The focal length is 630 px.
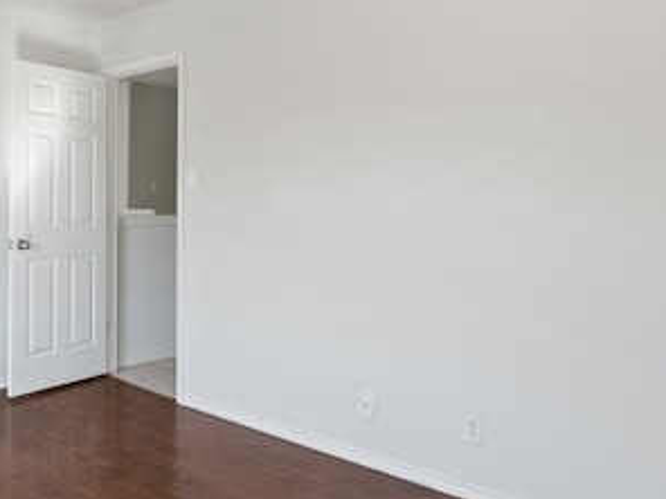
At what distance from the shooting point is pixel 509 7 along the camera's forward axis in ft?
9.17

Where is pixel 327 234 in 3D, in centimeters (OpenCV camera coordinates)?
(-6, -8, 333)

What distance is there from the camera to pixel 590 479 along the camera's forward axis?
273 cm

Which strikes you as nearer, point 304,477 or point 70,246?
point 304,477

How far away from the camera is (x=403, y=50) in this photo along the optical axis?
306 centimetres

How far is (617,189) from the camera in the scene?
103 inches

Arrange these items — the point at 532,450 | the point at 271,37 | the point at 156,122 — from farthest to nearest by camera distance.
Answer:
the point at 156,122 → the point at 271,37 → the point at 532,450

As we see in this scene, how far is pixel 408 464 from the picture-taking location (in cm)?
314

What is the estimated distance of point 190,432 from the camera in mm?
3486

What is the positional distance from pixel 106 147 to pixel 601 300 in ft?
10.5

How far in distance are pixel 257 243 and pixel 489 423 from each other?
1461mm

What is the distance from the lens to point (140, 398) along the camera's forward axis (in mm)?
3993

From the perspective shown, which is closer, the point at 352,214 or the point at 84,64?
the point at 352,214

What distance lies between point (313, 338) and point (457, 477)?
91 centimetres

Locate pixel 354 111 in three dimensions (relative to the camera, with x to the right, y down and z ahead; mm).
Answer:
(82, -695, 3218)

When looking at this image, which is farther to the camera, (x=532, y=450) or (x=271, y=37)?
(x=271, y=37)

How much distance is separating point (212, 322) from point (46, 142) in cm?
164

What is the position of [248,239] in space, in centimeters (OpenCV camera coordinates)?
(-50, -6, 362)

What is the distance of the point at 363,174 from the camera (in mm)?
3204

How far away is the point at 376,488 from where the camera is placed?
3015mm

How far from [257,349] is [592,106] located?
2033mm

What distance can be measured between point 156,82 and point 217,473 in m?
3.35

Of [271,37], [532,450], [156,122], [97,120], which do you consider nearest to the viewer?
[532,450]
